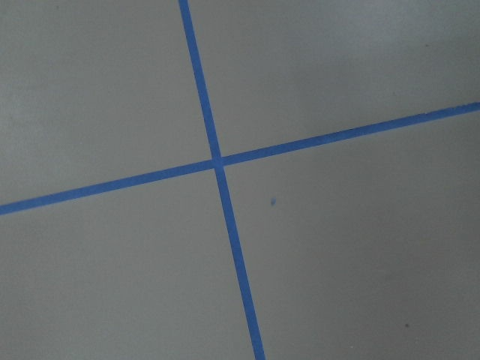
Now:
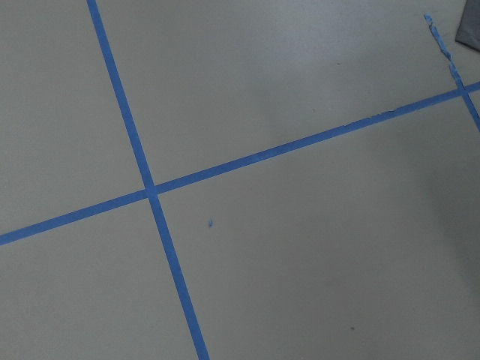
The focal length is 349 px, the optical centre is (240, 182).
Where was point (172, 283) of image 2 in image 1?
[230, 256]
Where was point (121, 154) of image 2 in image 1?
[191, 121]
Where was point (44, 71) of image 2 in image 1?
[122, 30]
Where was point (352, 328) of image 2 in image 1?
[407, 324]
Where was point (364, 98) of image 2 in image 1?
[450, 86]
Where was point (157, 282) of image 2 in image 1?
[215, 252]
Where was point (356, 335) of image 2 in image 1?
[410, 332]
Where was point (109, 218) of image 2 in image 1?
[174, 185]
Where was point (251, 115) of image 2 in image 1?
[326, 94]
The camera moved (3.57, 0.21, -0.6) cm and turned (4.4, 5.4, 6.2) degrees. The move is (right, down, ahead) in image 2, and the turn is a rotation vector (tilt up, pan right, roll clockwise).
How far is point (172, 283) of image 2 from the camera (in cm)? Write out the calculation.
Match in image 1: (230, 256)
Lens distortion: small
Corrected for the turn = (230, 256) rotated by (-4.4, -5.4, -6.2) degrees = (206, 288)
Disparity in x = 206 − 172 = 34 px
Pixels from centre = 206 − 240 = -34 px
Depth = (focal length × move right − pixels from centre × move ahead) / disparity = (349 × 3.57 − (-34) × (-0.6)) / 34 = (1245.93 − 20.4) / 34 = 1225.53 / 34 = 36.0 cm
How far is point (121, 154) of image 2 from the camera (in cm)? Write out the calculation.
Match in image 1: (191, 121)
Lens distortion: small
Corrected for the turn = (191, 121) rotated by (-4.4, -5.4, -6.2) degrees = (153, 155)
Disparity in x = 153 − 121 = 32 px
Pixels from centre = 153 − 240 = -87 px
Depth = (focal length × move right − pixels from centre × move ahead) / disparity = (349 × 3.57 − (-87) × (-0.6)) / 32 = (1245.93 − 52.2) / 32 = 1193.73 / 32 = 37.3 cm
